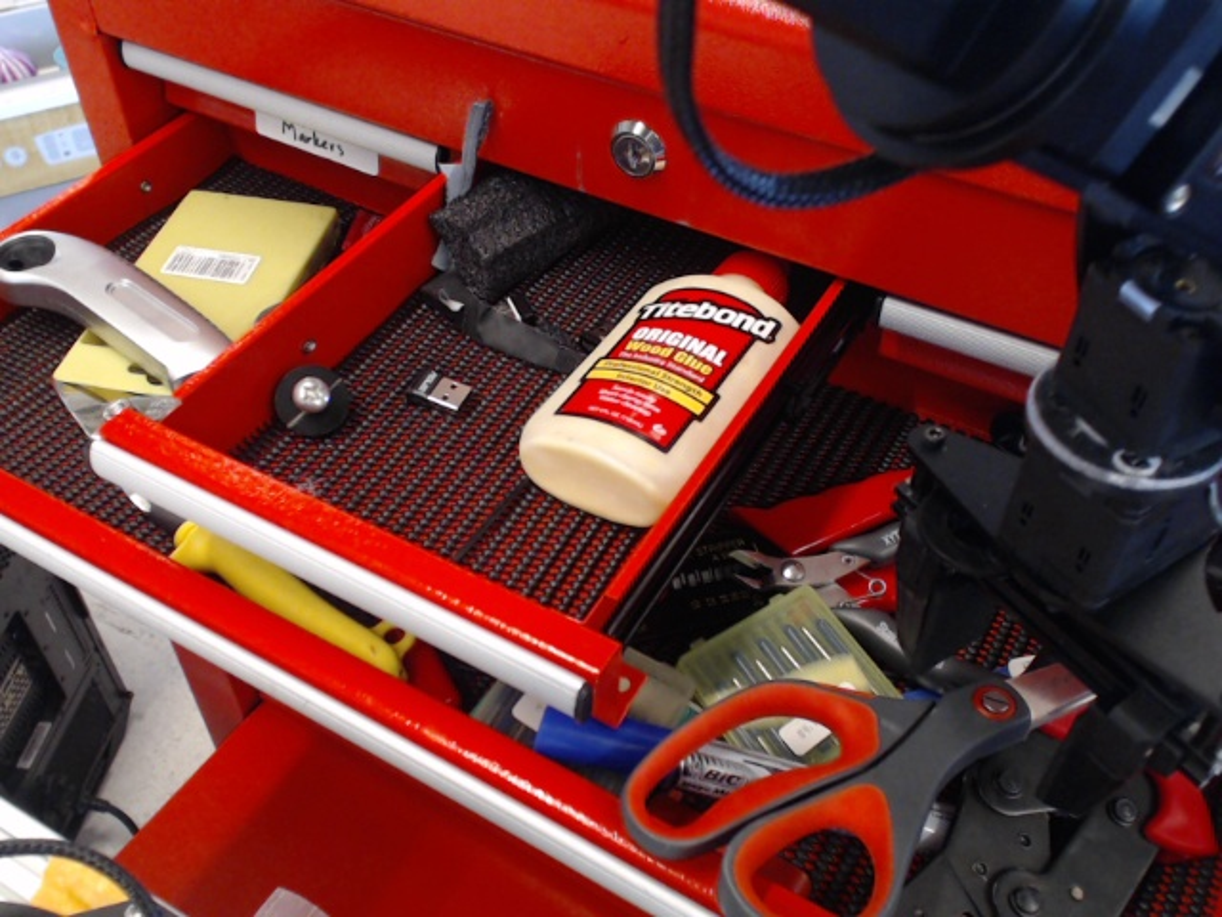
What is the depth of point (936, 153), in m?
0.14
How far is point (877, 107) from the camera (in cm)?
14.3
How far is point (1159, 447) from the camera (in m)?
0.22
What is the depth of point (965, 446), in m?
0.29
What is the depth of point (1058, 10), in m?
0.12
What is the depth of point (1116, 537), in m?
0.24
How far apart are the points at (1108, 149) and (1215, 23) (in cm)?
1.9
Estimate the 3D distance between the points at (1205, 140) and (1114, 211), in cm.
1.5
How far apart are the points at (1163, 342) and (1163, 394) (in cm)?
1.0
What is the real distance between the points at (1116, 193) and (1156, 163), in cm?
1.0
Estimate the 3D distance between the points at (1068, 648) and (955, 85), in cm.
18.2
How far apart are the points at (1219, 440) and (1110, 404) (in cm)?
2.3
